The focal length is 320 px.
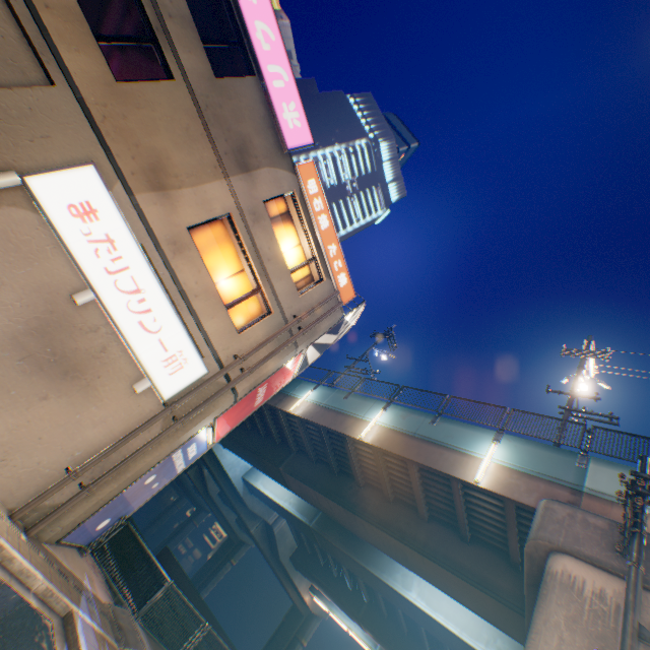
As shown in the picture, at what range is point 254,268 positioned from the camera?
11.4 m

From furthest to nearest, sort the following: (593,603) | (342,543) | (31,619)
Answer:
(342,543), (593,603), (31,619)

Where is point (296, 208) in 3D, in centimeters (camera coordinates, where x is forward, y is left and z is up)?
(1288, 115, 461)

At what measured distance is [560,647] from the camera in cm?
653

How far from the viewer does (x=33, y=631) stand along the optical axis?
551cm

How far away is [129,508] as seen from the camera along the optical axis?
1056 centimetres

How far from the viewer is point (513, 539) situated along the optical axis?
427 inches

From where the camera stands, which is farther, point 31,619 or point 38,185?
point 38,185

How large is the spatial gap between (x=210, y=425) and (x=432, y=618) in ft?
47.1

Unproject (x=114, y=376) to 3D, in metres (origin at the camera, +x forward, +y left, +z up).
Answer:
(8.56, 5.55, -1.35)

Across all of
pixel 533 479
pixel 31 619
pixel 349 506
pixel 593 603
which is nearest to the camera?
pixel 31 619

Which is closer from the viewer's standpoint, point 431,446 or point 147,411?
point 147,411

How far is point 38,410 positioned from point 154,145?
7343 millimetres

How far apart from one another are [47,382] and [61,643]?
5.08 meters

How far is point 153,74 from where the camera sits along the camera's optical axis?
9.55m

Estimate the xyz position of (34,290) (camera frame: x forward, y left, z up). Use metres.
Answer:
(7.38, 6.61, 0.77)

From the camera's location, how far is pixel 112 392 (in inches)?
336

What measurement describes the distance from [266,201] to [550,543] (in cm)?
1303

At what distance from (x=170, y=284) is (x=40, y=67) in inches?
218

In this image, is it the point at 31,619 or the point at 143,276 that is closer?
the point at 31,619

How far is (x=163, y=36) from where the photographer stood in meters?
8.96

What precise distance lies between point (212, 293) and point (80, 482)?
6010mm

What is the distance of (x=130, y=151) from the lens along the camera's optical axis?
856 cm
